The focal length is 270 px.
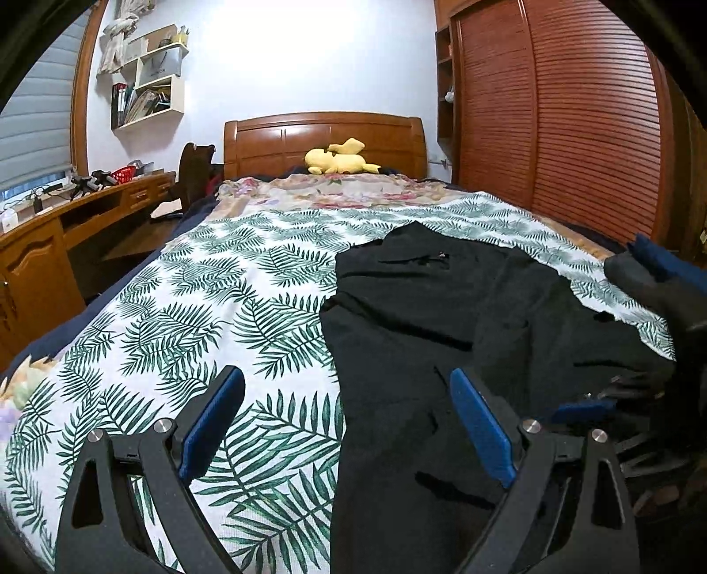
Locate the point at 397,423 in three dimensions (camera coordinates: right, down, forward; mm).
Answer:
(38, 95, 188)

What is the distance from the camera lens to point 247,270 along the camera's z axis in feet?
1.539

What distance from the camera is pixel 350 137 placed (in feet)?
5.461

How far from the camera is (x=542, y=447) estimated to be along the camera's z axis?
6.3cm

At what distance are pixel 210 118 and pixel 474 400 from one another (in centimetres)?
216.5

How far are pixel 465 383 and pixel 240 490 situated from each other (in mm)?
160

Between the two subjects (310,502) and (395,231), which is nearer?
(310,502)

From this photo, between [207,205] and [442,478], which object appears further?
[207,205]

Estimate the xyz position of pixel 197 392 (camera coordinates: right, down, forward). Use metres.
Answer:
(-0.149, 0.095, 0.232)

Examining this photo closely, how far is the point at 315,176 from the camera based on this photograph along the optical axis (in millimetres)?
1479

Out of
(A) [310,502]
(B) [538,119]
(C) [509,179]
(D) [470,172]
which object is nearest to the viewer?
(A) [310,502]

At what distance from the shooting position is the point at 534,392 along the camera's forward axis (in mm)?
210

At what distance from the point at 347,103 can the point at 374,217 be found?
138.5cm

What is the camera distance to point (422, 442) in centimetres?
17.0

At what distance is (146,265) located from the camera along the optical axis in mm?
590

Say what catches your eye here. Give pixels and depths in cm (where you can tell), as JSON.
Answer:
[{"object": "garment", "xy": [442, 318], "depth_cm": 34.0}, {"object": "desk", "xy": [66, 217]}, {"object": "yellow plush toy", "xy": [338, 160], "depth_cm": 154.3}, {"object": "slatted wardrobe", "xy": [566, 124]}, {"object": "floral blanket", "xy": [327, 190], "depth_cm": 138.0}, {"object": "wooden headboard", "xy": [283, 137], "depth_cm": 158.7}]

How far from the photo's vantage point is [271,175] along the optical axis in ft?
5.387

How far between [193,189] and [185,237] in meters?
0.546
